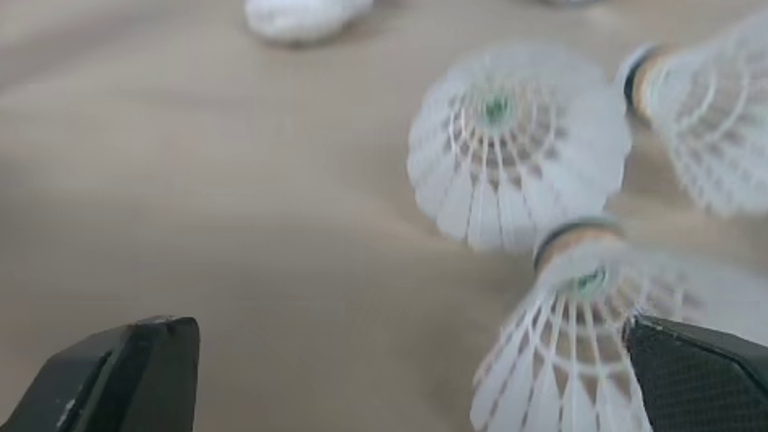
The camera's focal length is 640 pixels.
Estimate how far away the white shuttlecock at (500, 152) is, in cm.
21.5
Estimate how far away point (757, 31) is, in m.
0.199
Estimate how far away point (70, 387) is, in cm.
6.7
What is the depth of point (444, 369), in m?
0.159
